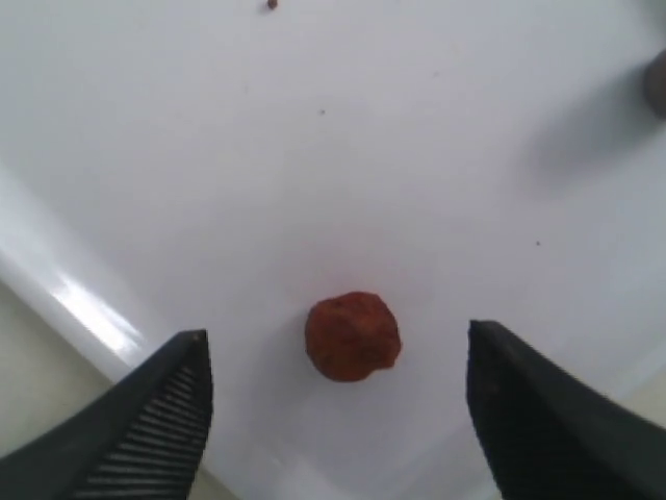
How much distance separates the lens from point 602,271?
0.148 m

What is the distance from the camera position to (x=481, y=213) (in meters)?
0.143

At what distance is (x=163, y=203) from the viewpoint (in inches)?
5.50

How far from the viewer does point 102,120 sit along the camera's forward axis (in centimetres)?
13.5

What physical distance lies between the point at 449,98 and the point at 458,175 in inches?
0.82

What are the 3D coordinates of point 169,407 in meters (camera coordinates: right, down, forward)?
(-0.029, 0.033, 0.093)

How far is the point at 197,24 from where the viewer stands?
5.14 inches

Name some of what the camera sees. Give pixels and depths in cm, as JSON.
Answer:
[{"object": "white tray", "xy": [343, 136], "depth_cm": 13.7}]

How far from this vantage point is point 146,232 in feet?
0.464

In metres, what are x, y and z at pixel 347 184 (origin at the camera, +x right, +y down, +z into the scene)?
(0.004, -0.011, 0.140)

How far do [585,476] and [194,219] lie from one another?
10.7 centimetres

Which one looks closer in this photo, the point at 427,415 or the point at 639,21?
the point at 639,21

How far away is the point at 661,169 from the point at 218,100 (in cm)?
12.1

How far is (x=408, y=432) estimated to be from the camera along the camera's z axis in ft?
0.514

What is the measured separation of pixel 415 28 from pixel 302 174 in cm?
4.7

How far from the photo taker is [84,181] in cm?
13.8
